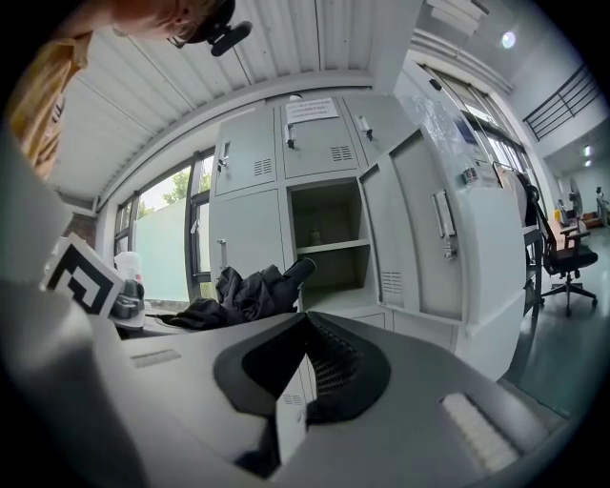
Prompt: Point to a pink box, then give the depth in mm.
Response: Not in the image.

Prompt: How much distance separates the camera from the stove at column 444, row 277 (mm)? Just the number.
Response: Not in the image.

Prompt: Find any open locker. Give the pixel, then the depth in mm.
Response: column 328, row 238, 813 millimetres

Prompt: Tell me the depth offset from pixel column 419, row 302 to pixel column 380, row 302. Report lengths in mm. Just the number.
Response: 120

